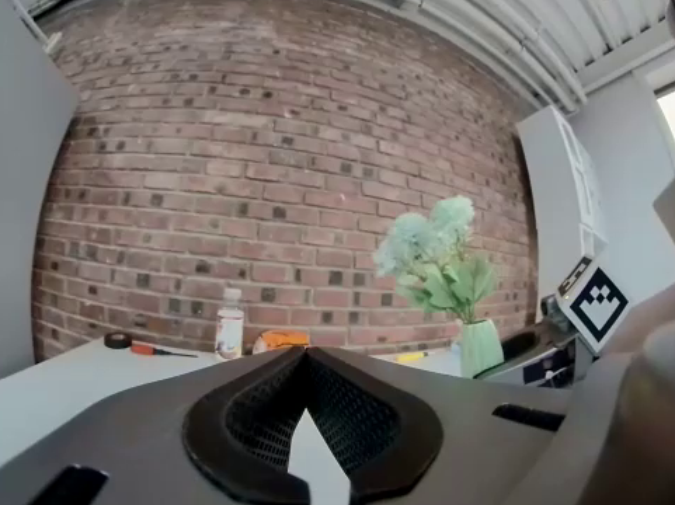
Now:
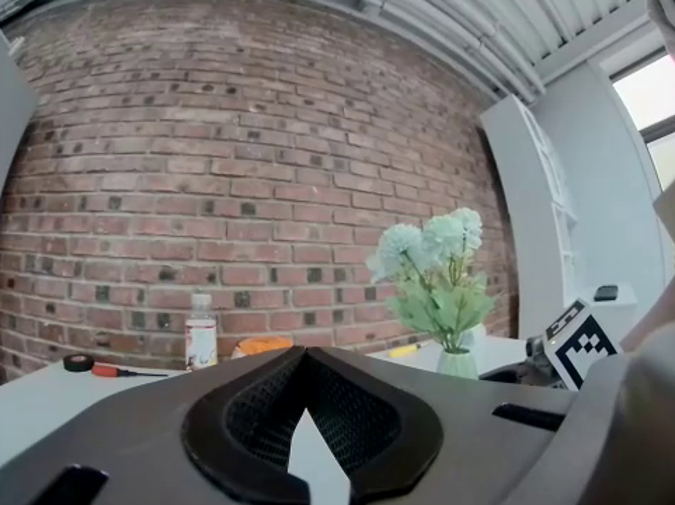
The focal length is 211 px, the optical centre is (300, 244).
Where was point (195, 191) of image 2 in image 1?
[231, 193]
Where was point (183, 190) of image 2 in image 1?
[220, 191]
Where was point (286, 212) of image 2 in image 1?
[314, 217]
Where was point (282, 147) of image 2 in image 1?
[314, 154]
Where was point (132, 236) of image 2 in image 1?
[172, 231]
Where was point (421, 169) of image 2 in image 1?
[451, 179]
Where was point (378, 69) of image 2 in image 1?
[414, 72]
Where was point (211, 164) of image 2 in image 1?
[246, 168]
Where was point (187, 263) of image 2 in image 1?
[221, 258]
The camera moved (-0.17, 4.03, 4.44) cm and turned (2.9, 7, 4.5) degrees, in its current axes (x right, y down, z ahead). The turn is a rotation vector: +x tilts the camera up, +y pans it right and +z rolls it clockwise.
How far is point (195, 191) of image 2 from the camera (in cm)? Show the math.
Match in image 1: (231, 193)
Lens distortion: too large to triangulate
Estimated depth ≈ 50.9 cm
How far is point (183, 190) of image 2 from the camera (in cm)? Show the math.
Match in image 1: (220, 191)
Lens distortion: too large to triangulate
Estimated depth ≈ 50.0 cm
